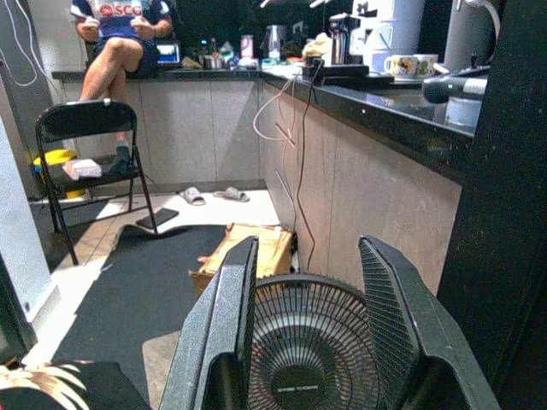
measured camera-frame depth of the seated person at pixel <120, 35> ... 171.8cm
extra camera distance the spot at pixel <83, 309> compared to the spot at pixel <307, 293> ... 73.9cm
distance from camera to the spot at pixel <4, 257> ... 102.0cm
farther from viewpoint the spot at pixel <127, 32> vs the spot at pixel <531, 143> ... the spot at pixel <127, 32>
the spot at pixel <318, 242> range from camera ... 108.4cm
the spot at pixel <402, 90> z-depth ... 101.3cm
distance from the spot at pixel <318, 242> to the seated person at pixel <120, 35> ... 145.4cm
